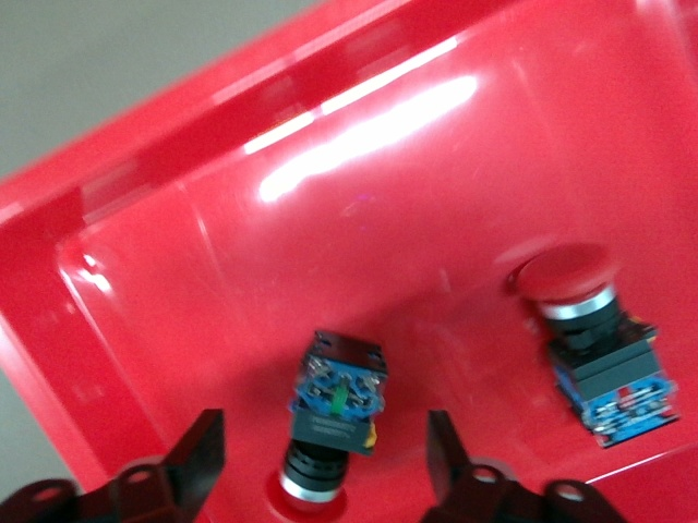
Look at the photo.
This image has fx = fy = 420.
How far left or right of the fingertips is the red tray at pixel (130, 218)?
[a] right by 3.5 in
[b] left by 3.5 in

[b] left by 3.5 in

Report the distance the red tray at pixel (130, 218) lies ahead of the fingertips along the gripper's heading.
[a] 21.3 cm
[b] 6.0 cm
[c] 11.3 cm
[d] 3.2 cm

[d] 3.2 cm

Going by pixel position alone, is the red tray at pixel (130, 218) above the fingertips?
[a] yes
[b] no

[a] yes

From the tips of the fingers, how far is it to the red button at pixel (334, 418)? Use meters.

0.006 m

